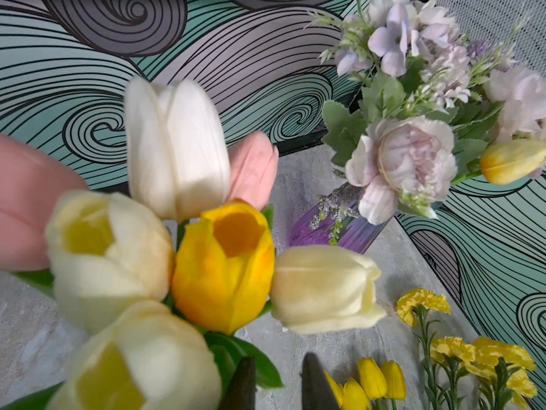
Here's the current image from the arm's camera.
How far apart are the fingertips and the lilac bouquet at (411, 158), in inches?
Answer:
5.1
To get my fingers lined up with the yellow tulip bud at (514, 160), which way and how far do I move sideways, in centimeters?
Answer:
right 19.3
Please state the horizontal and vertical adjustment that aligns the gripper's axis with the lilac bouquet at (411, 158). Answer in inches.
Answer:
right 3.1; up 1.4
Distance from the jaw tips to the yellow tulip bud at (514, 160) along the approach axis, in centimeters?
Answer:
15.9
